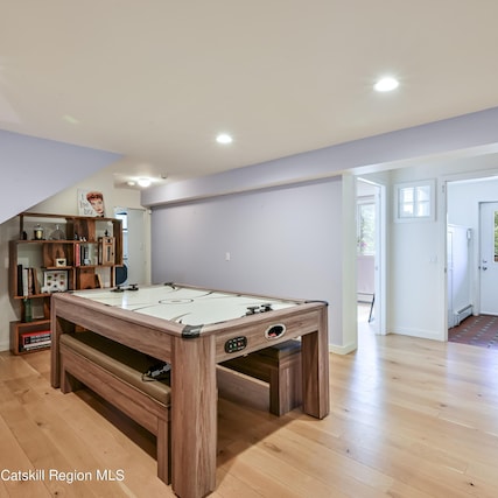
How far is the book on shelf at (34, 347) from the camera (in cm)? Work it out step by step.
Opposite edges: (20, 348), (50, 345)
Physical size ≈ 34.3 cm
Apparent size = √((50 - 20)² + (348 - 345)²) = 30 px
Focal length ≈ 340 px
Distance = focal length · physical size / apparent size = 340 · 34.3 / 30 = 388.7 cm
